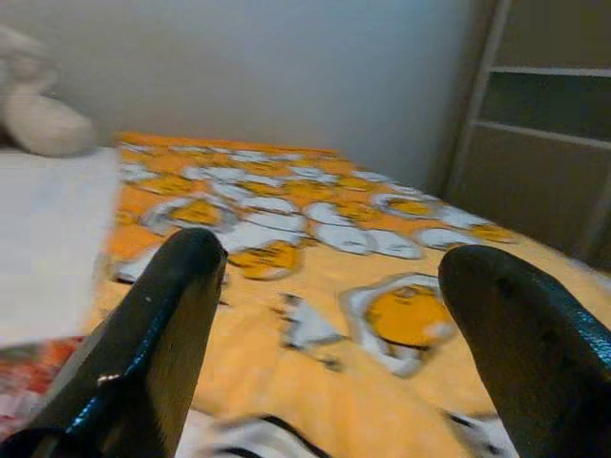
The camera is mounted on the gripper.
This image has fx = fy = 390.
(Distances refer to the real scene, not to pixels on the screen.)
- Determine the distance from the point at [62, 291] to the point at [521, 280].
- Roughly 0.533 m
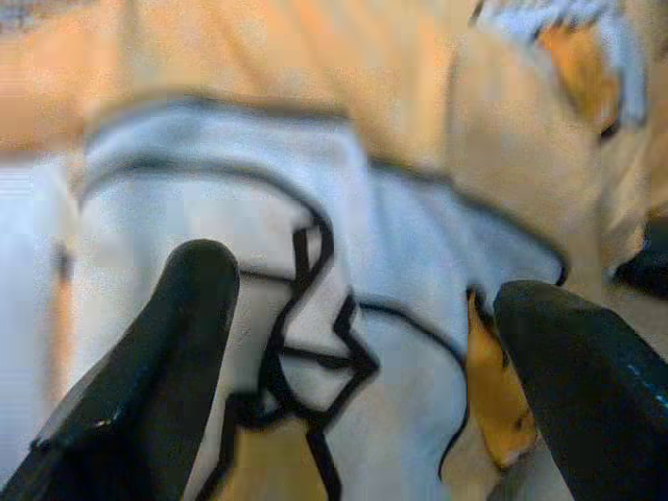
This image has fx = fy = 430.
- Determine the distance from the point at [165, 225] to the point at [177, 38].
- Roughly 0.089 m
